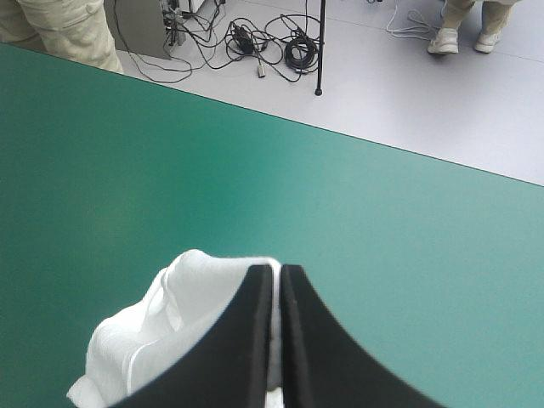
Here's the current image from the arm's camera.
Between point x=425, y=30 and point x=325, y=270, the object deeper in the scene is point x=425, y=30.
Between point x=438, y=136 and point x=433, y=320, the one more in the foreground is point x=433, y=320.
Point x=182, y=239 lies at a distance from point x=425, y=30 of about 209.9 cm.
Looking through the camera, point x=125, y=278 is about 49.6 cm away.
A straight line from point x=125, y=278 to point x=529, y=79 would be 209.5 cm long.
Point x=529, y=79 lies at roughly 196.3 cm from the camera.
